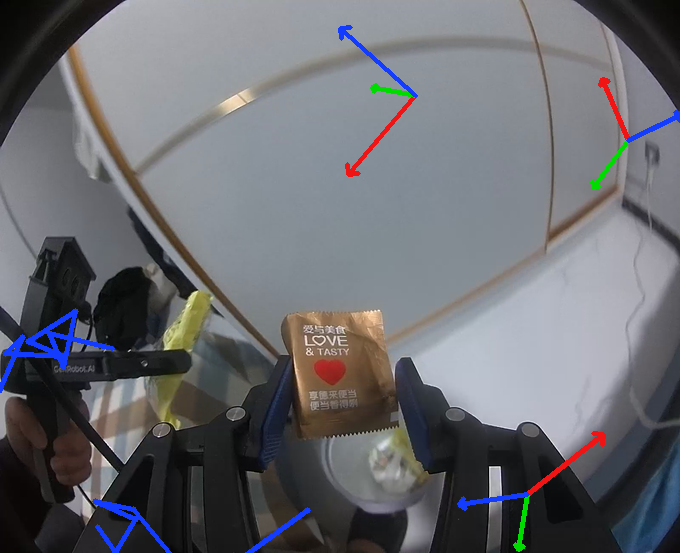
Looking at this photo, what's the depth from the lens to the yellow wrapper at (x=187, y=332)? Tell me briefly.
Depth: 0.212 m.
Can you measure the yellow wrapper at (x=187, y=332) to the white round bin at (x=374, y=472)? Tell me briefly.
Estimated: 0.464 m.
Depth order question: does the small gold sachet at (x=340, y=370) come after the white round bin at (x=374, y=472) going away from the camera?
no
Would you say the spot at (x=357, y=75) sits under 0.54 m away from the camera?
yes
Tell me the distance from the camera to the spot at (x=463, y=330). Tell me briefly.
About 0.658 m.
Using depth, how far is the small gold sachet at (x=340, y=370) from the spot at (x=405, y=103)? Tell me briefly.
Somewhere around 0.348 m.
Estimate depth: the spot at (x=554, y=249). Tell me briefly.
I'd say 0.605 m.
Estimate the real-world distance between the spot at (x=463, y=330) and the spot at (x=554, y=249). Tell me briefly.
About 0.397 m, straight-line.
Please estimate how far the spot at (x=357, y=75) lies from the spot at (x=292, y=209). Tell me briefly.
They're about 0.207 m apart.
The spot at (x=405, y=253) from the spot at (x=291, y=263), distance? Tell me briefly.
~0.199 m
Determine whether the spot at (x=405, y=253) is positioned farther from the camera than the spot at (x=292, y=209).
yes
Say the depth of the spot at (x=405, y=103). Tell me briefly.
Roughly 0.282 m from the viewpoint.
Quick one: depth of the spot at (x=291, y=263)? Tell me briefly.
0.396 m, roughly.
